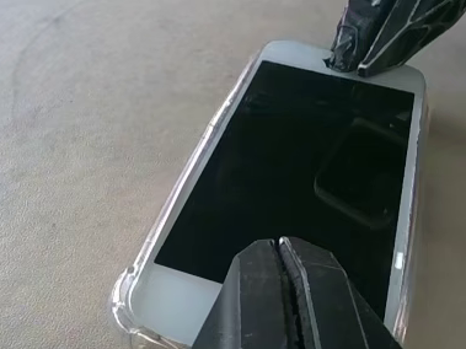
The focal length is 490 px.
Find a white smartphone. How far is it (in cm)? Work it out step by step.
Position in the image: (308, 152)
Opposite edges: (168, 198), (413, 217)
Span in the image = sqrt((413 - 168)**2 + (217 - 198)**2) = 246 px
Actual span ~ 6.5 cm
Depth = focal length * actual span / span in the image = 490 * 6.5 / 246 = 12.9 cm
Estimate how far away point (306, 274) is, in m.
0.072
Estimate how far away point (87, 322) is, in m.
0.116
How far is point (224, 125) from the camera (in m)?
0.148
